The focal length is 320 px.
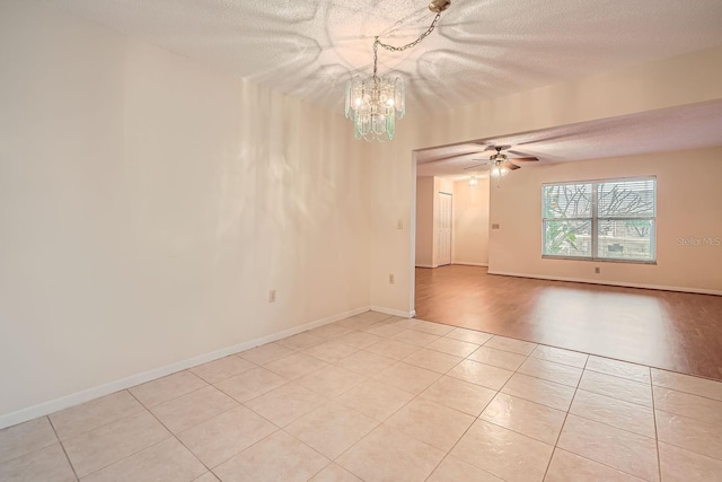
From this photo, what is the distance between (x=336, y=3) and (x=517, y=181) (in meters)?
6.32

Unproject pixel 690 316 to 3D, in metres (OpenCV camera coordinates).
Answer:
(4.09, 0.94, 4.00)

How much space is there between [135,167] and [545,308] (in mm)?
4824

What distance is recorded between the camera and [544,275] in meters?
6.77

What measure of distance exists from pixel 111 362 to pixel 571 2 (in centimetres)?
370

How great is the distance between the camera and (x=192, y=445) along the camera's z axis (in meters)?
1.66

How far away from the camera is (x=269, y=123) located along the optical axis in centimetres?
308

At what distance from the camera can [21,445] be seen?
1.66 meters

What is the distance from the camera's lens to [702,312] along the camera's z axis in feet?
13.9

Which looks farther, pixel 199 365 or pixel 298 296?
pixel 298 296

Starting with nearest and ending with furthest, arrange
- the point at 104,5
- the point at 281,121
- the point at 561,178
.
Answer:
the point at 104,5 < the point at 281,121 < the point at 561,178

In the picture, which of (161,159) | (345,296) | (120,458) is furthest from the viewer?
(345,296)

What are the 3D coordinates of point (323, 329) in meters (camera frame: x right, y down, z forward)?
(-0.41, 0.97, 3.54)

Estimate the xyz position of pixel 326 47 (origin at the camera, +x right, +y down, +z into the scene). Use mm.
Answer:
(-254, -1423, 2383)

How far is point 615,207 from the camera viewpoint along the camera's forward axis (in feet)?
20.3

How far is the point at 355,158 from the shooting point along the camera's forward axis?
13.2ft

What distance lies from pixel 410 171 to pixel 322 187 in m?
1.11

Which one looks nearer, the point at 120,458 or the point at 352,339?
the point at 120,458

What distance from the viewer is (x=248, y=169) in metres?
2.92

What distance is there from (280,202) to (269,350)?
4.58ft

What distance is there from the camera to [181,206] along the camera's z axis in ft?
8.22

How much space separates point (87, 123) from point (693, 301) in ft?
24.3

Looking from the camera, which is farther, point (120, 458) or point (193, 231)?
point (193, 231)
